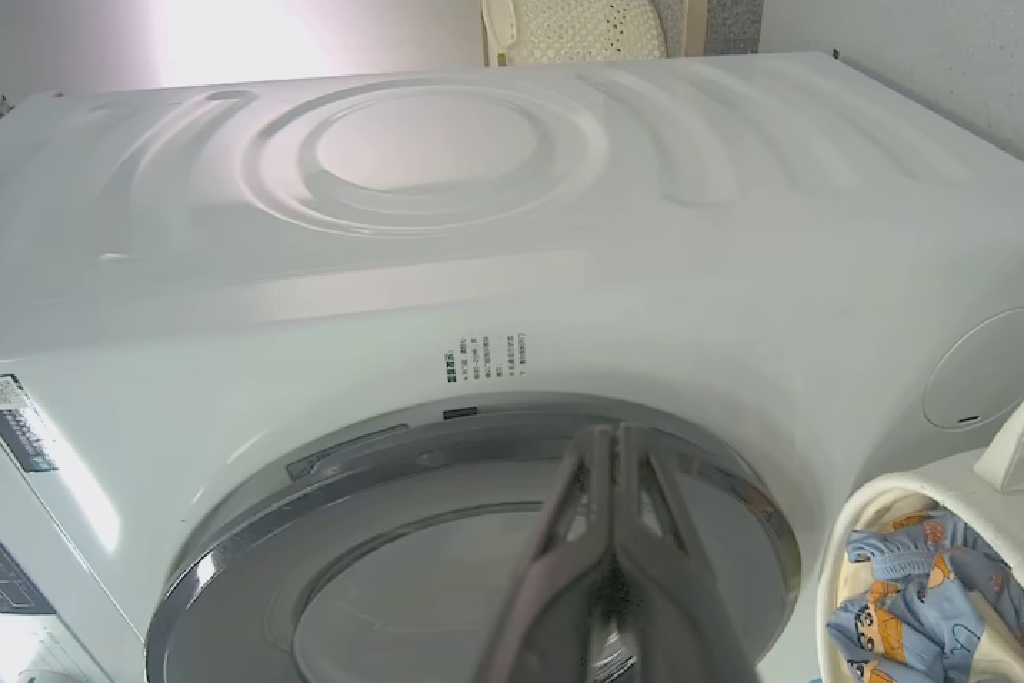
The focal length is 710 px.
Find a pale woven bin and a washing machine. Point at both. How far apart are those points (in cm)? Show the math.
Pale woven bin: pixel (553, 20), depth ≈ 95.8 cm
Washing machine: pixel (179, 387), depth ≈ 37.4 cm
Offset across the image ≈ 49.0 cm
Depth offset = 95.8 - 37.4 = 58.4 cm
Total distance = sqrt(offset across the image^2 + depth offset^2) = sqrt(49.0^2 + 58.4^2) = 76.2 cm
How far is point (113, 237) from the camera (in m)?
0.402
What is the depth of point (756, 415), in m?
0.492
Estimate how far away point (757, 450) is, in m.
0.515
